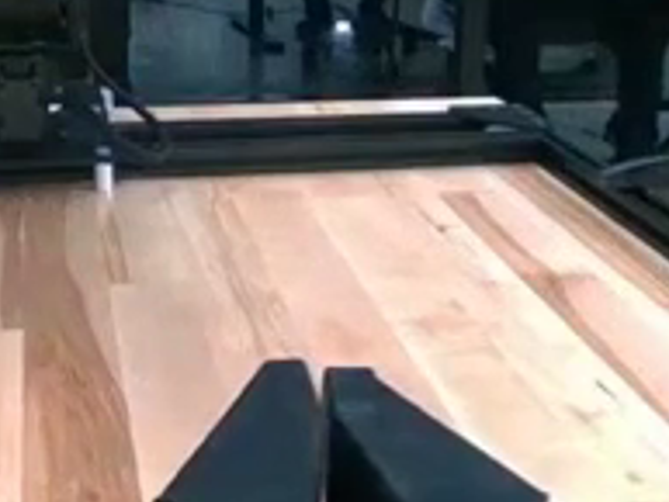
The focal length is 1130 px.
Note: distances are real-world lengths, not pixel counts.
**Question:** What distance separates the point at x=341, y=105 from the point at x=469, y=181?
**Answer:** 16.9 cm

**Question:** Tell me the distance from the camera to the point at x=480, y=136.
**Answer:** 82.9 cm

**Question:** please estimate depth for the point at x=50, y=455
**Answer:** 43.3 cm

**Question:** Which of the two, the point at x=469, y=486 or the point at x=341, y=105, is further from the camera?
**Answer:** The point at x=341, y=105

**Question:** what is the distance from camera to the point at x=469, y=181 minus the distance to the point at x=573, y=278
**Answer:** 14.6 cm

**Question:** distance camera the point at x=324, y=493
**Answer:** 8.6 cm

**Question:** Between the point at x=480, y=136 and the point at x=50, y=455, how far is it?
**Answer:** 47.9 cm

